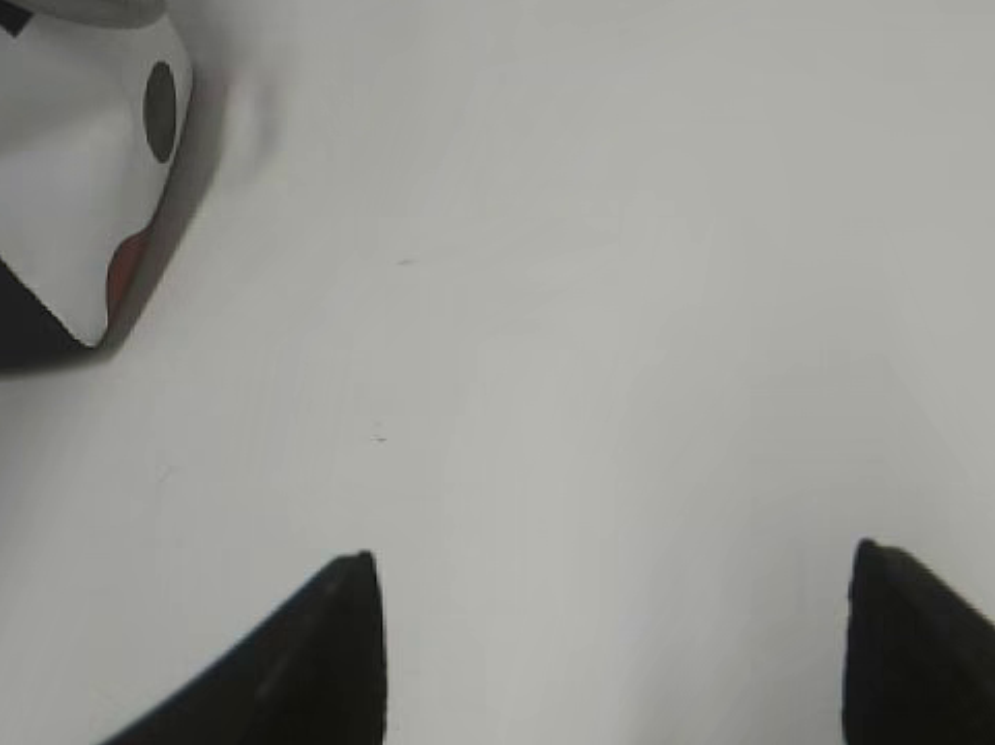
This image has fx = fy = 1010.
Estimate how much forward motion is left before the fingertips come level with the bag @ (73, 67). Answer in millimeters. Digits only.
348

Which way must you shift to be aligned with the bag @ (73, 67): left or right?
left

